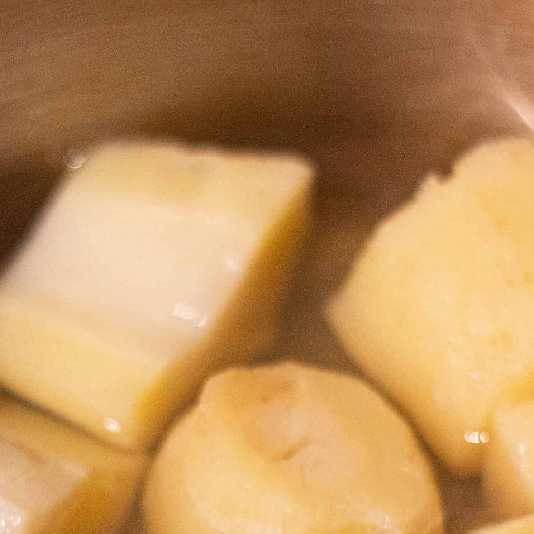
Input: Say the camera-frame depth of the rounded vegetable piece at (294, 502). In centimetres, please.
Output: 22.2 centimetres
